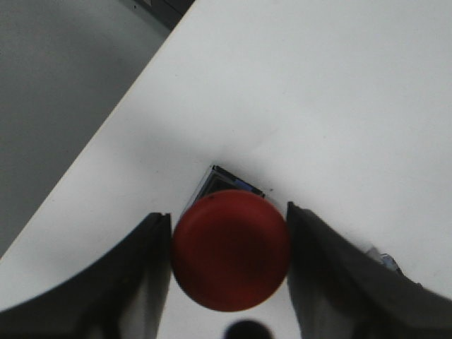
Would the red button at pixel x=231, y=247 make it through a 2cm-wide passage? no
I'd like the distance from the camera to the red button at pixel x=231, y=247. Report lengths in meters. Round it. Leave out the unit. 0.11
